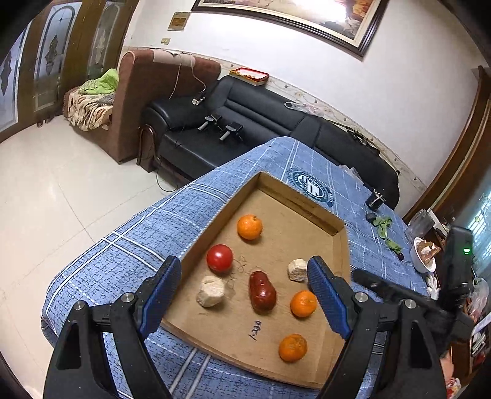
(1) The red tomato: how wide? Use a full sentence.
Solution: The real width of the red tomato is roughly 0.029 meters.
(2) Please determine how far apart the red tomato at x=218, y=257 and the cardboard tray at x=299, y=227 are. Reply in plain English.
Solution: Straight-line distance, the red tomato at x=218, y=257 to the cardboard tray at x=299, y=227: 0.186 meters.
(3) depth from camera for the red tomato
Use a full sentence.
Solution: The camera sees the red tomato at a depth of 0.197 meters.
